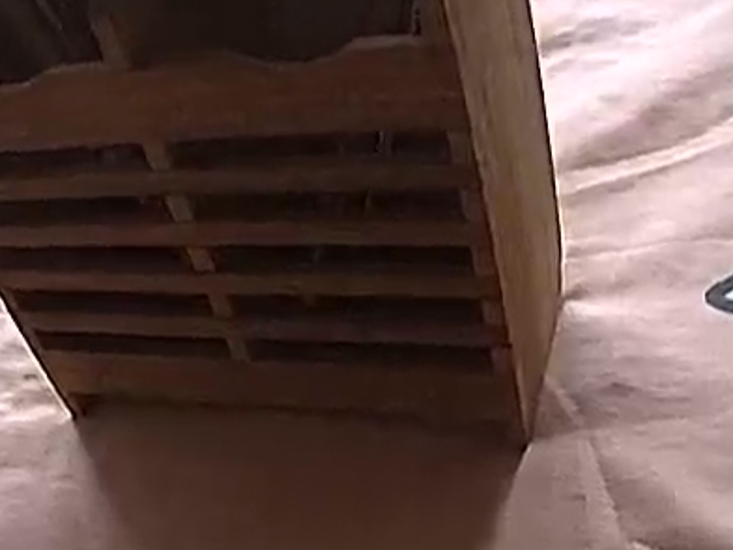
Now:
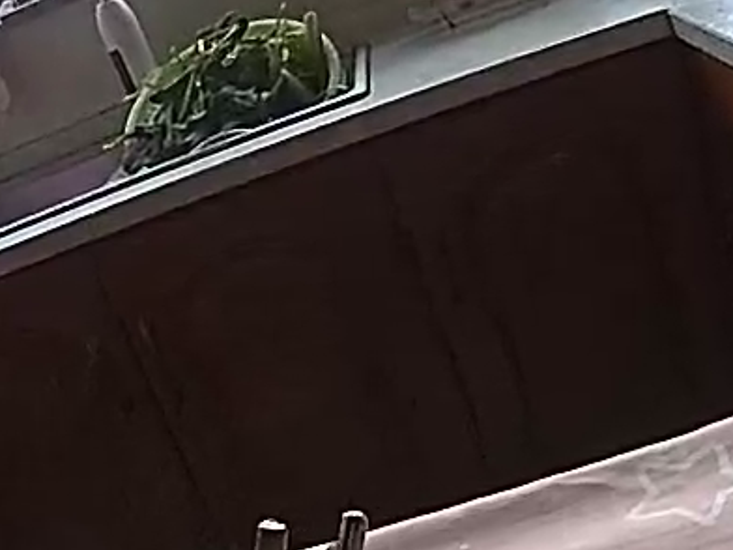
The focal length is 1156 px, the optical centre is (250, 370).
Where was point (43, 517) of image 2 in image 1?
out of view
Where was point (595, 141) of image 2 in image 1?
out of view
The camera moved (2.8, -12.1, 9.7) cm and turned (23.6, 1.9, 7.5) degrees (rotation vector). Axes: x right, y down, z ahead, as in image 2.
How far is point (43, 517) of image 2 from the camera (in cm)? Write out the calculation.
In image 1: out of view, so can't triangulate
Depth ≈ 146.2 cm
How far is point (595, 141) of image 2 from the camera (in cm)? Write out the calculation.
In image 1: out of view, so can't triangulate
Depth ≈ 119.9 cm
